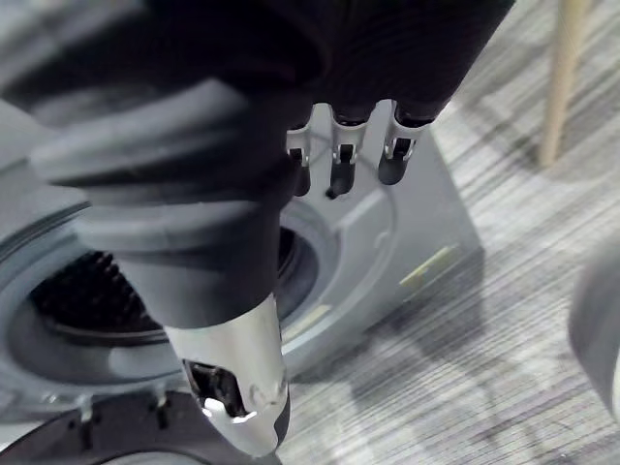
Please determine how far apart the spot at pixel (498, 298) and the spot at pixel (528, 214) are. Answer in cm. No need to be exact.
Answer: 16 centimeters
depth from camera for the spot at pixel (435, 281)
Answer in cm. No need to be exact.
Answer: 60 centimeters
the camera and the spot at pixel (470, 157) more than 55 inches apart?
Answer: no
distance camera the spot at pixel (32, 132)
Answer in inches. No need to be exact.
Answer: 5 inches
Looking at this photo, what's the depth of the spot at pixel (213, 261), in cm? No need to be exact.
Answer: 6 centimeters
